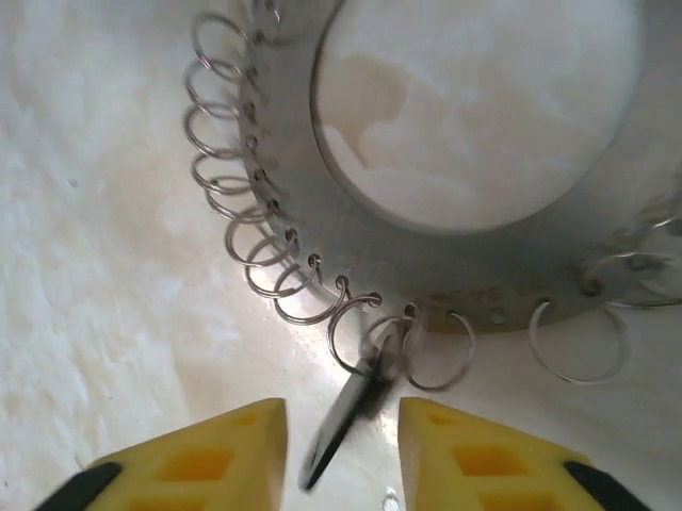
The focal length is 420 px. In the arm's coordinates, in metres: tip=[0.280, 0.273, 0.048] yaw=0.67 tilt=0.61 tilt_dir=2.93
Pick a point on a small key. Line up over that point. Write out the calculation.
Small key: at (363, 394)
Spot straight below the gripper: (391, 378)
Offset right in the picture ≈ -0.009 m
Offset up in the picture ≈ -0.006 m
Picture right, in the arm's axes = (cos(yaw), sin(yaw)) = (cos(0.67), sin(0.67)) = (0.784, 0.621)
Picture up, in the arm's axes = (-sin(yaw), cos(yaw)) = (-0.621, 0.784)
Move = offset right × picture right + offset up × picture up = -0.009 × (0.784, 0.621) + (-0.006) × (-0.621, 0.784) = (-0.003, -0.010) m
New position = tip + move = (0.280, 0.273) + (-0.003, -0.010) = (0.277, 0.263) m
Distance to move = √((-0.003)² + (-0.010)²) = 0.010 m
Already lined up (within 0.02 m)? 0.010 < 0.02, so yes
